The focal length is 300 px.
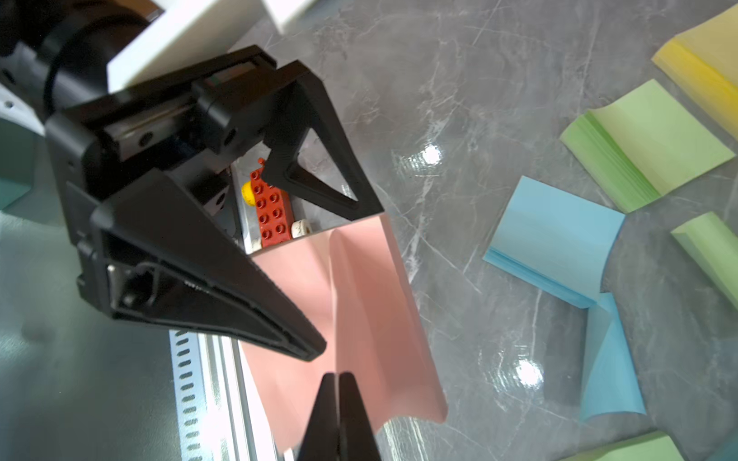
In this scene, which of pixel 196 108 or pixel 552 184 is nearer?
pixel 196 108

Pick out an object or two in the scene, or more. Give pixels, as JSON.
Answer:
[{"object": "pink page", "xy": [376, 308]}]

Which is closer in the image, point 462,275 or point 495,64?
point 462,275

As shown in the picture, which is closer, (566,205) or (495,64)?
(566,205)

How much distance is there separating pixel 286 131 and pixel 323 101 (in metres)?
0.026

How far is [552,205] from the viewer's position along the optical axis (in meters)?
0.268

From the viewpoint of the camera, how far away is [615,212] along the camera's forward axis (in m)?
0.261

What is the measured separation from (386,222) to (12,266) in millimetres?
657

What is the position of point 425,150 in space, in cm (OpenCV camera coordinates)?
(5.5, -7.5, 30.8)

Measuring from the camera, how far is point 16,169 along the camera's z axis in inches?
17.19

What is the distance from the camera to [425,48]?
0.329m

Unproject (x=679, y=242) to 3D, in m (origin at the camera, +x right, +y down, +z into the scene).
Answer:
(0.230, 0.007, 0.254)

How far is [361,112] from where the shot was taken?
33.3 cm

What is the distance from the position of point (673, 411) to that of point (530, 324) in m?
0.093

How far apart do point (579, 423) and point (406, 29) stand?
37.1 centimetres

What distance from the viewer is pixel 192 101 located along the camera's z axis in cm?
10.7

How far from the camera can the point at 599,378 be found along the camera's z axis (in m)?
0.243

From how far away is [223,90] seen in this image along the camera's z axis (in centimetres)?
11.0
